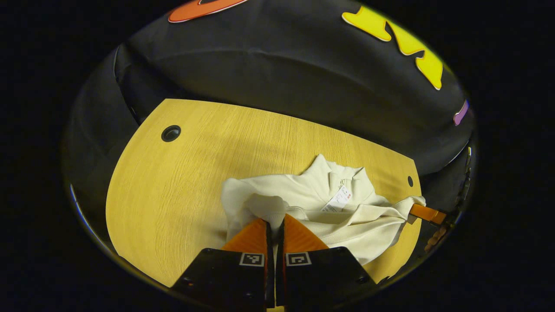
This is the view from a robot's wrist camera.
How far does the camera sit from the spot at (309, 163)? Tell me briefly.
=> From the viewpoint of this photo, the spot at (309, 163) is 29.5 cm away.
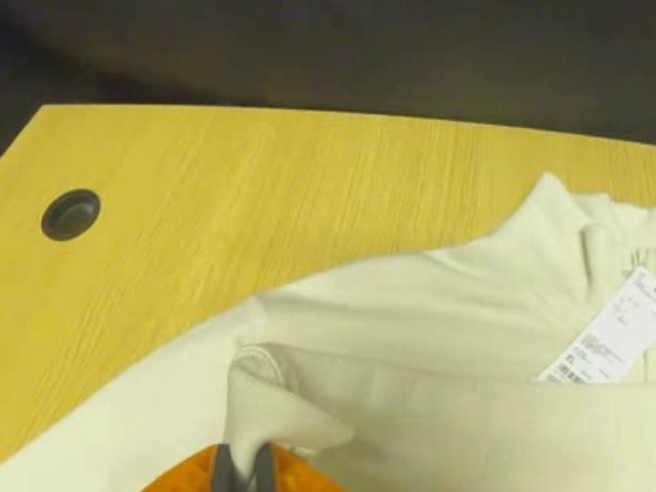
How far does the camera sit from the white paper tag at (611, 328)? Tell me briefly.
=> From the viewpoint of this photo, the white paper tag at (611, 328) is 29.4 cm away.
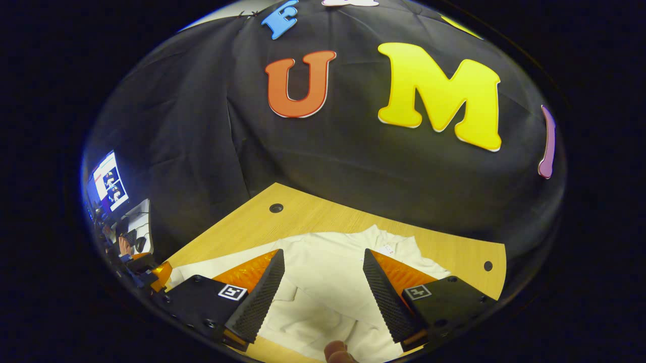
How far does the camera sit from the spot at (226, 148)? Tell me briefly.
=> From the viewpoint of this photo, the spot at (226, 148) is 71.6 cm away.
